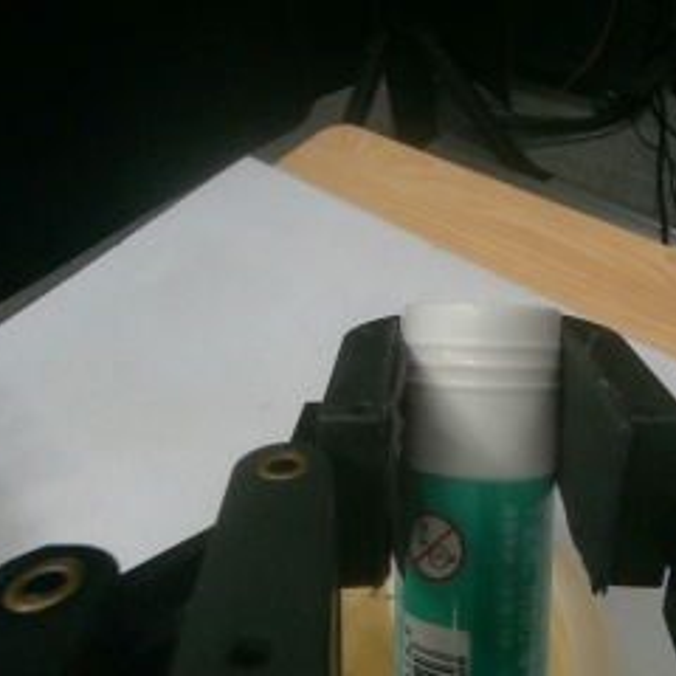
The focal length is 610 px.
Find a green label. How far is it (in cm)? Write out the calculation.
Pixel: (471, 612)
Edge pixels: (407, 573), (548, 578)
Size in the image = sqrt((548 - 407)**2 + (578 - 573)**2) = 141 px
Physical size ~ 2.1 cm
Distance = focal length * physical size / size in the image = 610 * 2.1 / 141 = 9.1 cm
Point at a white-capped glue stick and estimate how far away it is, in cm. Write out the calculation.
Pixel: (480, 381)
Edge pixels: (411, 488), (551, 492)
Size in the image = sqrt((551 - 411)**2 + (492 - 488)**2) = 140 px
Physical size ~ 2.1 cm
Distance = focal length * physical size / size in the image = 610 * 2.1 / 140 = 9.2 cm
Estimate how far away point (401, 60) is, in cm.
140.4
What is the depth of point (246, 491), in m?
0.066
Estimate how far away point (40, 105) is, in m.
0.539
